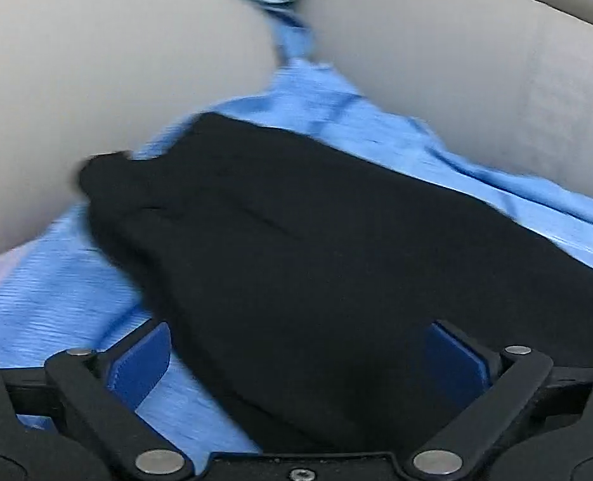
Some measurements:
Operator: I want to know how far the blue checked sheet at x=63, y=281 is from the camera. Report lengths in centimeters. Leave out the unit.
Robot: 21.3
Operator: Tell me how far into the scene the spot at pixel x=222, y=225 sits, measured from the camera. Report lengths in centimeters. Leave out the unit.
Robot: 24.8
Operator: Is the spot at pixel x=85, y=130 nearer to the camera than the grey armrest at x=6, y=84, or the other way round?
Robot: grey armrest at x=6, y=84
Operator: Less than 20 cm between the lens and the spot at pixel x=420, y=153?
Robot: no
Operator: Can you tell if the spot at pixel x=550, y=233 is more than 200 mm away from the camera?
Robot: yes
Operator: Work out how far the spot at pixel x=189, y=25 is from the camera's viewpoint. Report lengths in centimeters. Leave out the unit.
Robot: 40.5
